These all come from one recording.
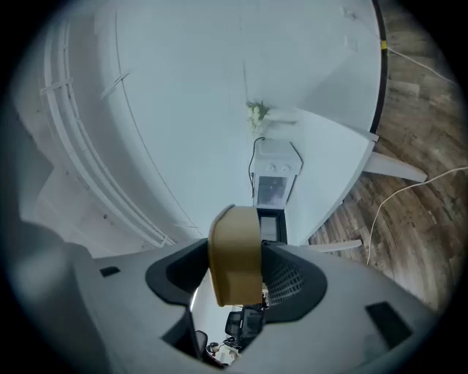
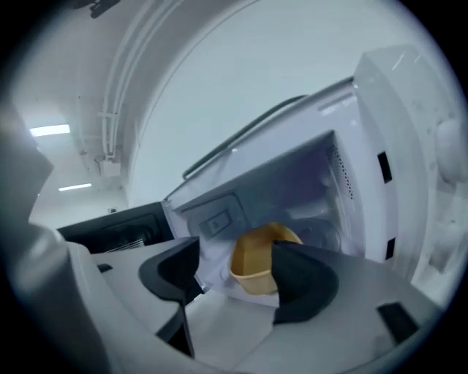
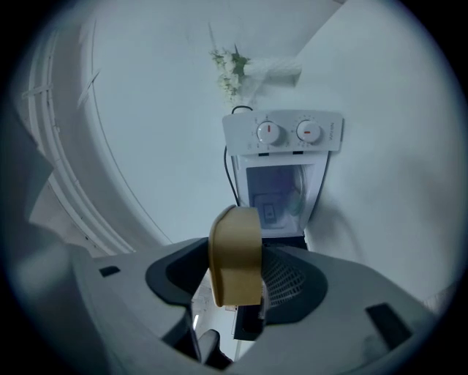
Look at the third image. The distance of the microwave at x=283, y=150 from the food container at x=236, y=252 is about 8.9 in.
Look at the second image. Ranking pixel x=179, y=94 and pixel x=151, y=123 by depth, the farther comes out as pixel x=151, y=123.
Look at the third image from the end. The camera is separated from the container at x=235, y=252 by 3.9 in.
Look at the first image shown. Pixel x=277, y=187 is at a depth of 31.6 in.
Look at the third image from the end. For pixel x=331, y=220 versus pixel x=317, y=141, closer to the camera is pixel x=317, y=141.
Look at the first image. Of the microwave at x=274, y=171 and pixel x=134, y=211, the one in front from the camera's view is the microwave at x=274, y=171.
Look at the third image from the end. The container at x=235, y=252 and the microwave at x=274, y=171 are 24.5 in apart.
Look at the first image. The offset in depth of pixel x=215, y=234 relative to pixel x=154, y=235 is -78.8 in.
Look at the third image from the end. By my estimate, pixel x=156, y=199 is 77.0 in from the camera.
